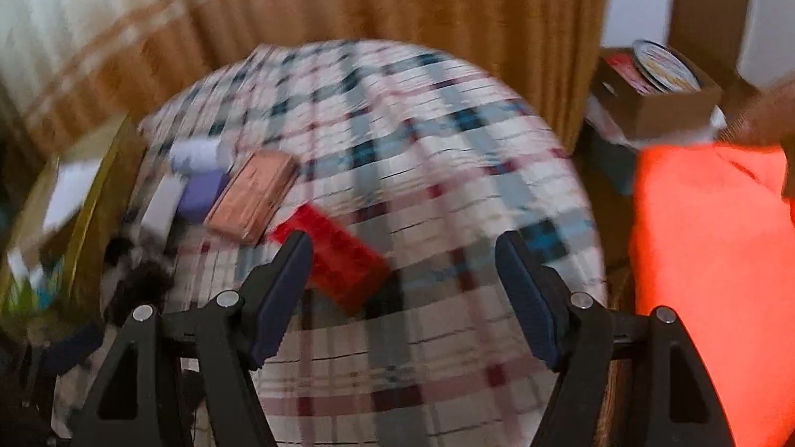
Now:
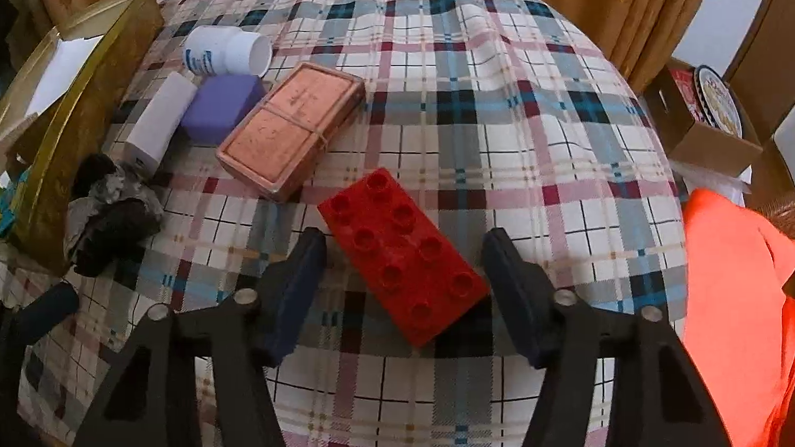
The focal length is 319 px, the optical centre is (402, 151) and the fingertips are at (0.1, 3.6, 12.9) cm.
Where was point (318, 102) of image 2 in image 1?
[266, 174]
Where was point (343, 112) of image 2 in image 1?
[284, 177]
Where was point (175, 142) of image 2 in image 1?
[176, 225]
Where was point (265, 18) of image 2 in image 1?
[225, 127]
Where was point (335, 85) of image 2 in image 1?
[276, 160]
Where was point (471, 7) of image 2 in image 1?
[371, 77]
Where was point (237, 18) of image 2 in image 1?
[204, 131]
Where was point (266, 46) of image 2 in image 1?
[228, 146]
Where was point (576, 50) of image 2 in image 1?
[456, 81]
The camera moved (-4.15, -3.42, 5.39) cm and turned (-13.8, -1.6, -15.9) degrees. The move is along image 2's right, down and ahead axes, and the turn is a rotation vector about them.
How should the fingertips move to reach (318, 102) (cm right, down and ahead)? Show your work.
Match in image 1: (266, 174)
Lens distortion: small
Without the rotation = (266, 174) rotated by (13.8, 1.6, 15.9) degrees = (283, 60)
Shift in y = 60 - 102 = -42 px
Pixels from centre = 60 - 151 = -91 px
Depth = (focal length * move down - pixels from centre * move ahead) / shift = (319 * (-3.42) - (-91) * 5.39) / (-42) = (-1090.98 - (-490.49)) / (-42) = -600.49 / (-42) = 14.3 cm
Right of the camera: about -3.9 cm
Down from the camera: about -2.3 cm
From the fingertips = (right, down, depth) - fingertips = (-3.9, -2.3, 14.3) - (0.1, 3.6, 12.9) = (-4.0, -5.9, 1.4) cm
If I closed now, would that point be between the fingertips? no
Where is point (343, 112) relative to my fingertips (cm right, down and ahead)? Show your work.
Match in image 1: (284, 177)
Lens distortion: too large to triangulate
Depth by eye: about 15.1 cm
Right of the camera = (x - centre x) * depth / focal length = (343 - 402) * 15.1 / 319 = -2.8 cm
Down from the camera = (y - centre y) * depth / focal length = (112 - 151) * 15.1 / 319 = -1.8 cm
From the fingertips = (right, down, depth) - fingertips = (-2.8, -1.8, 15.1) - (0.1, 3.6, 12.9) = (-2.9, -5.4, 2.2) cm
If I closed now, would that point be between the fingertips? no
